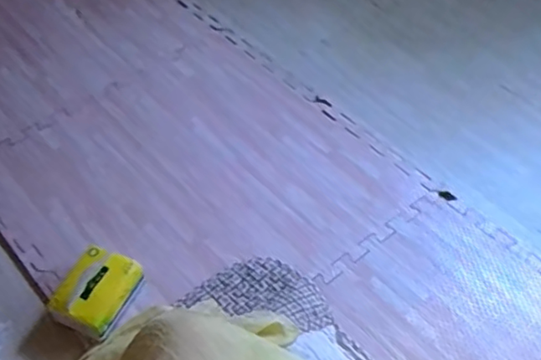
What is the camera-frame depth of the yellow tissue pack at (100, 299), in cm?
83.7
